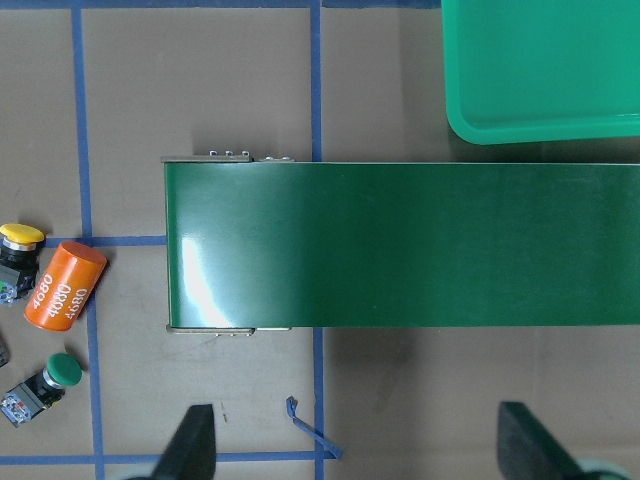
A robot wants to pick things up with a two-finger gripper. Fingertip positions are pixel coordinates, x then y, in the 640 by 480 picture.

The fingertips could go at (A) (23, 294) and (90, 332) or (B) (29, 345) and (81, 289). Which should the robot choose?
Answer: A

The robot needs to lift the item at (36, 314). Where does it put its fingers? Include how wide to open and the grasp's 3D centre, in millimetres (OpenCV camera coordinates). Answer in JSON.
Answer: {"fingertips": [[44, 260], [104, 302]], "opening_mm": 73, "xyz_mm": [-256, 43, 474]}

